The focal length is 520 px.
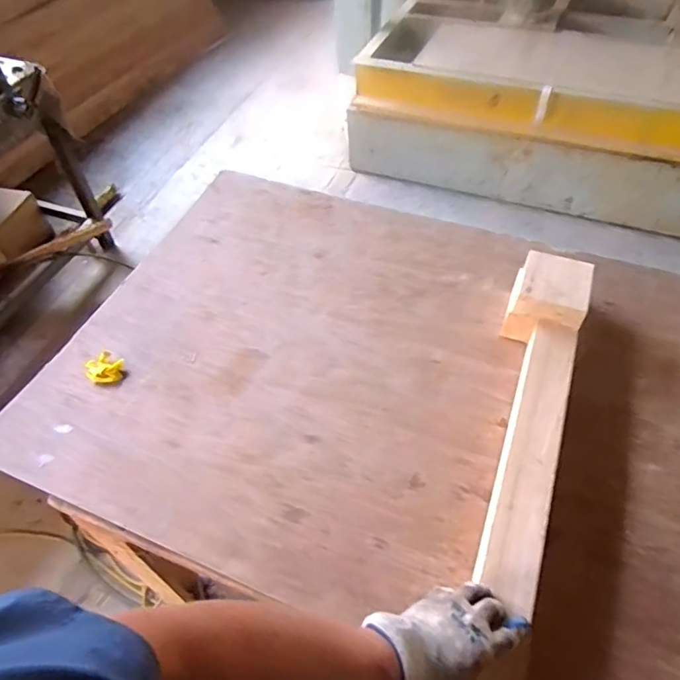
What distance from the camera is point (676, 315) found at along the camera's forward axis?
976 millimetres

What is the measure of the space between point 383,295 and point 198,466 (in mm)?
457

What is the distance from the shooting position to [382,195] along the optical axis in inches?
95.29

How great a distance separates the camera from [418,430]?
0.827 meters

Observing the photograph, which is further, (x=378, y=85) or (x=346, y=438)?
(x=378, y=85)

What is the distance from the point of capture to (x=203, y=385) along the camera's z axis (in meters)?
0.916

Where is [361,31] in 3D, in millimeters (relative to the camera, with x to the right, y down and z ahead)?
(102, -1461, 2470)

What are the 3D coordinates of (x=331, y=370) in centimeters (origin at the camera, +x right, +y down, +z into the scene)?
(-1.4, 5.3, 89.5)

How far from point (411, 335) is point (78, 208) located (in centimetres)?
205.5

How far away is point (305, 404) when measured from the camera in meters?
0.864

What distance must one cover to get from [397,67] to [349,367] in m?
1.714

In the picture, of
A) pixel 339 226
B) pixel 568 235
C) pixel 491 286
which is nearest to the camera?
pixel 491 286

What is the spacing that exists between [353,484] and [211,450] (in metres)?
0.229

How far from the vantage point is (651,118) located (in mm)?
1832

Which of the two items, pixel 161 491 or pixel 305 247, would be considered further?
pixel 305 247

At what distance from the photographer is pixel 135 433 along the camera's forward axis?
0.845m

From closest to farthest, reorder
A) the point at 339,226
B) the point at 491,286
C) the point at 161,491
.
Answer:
the point at 161,491 < the point at 491,286 < the point at 339,226

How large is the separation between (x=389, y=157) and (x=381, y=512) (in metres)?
1.908

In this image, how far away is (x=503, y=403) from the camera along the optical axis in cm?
85.2

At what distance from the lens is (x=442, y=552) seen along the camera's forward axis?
2.347 ft

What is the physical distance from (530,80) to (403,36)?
783 mm

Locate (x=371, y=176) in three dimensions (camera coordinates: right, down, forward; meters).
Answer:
(0.146, -0.760, 2.423)

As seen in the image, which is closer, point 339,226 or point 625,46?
point 339,226
